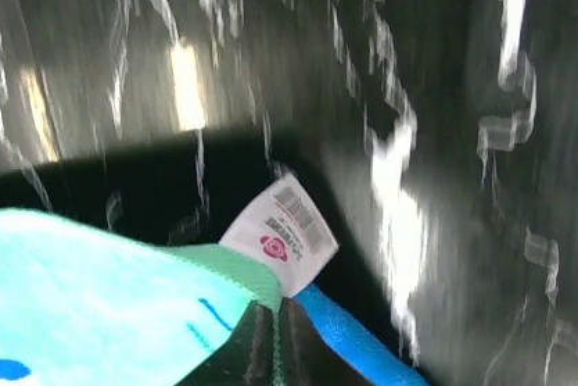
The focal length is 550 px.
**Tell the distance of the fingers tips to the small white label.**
~3.8 cm.

